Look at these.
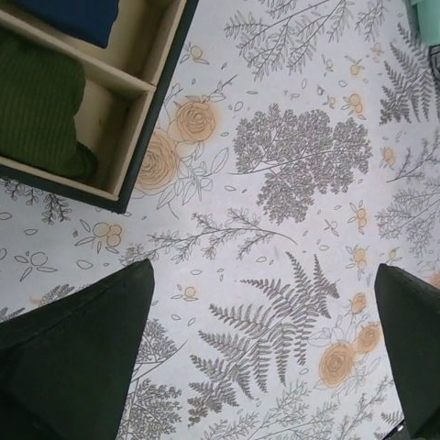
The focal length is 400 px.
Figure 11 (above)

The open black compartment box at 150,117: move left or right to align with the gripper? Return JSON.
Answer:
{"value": "right"}
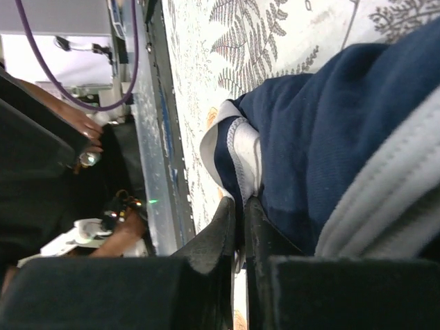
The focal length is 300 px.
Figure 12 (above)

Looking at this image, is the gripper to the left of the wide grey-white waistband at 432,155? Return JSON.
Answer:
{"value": true}
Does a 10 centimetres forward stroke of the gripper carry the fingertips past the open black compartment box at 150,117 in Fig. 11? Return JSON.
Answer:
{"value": true}
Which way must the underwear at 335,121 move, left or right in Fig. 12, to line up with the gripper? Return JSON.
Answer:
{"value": "left"}
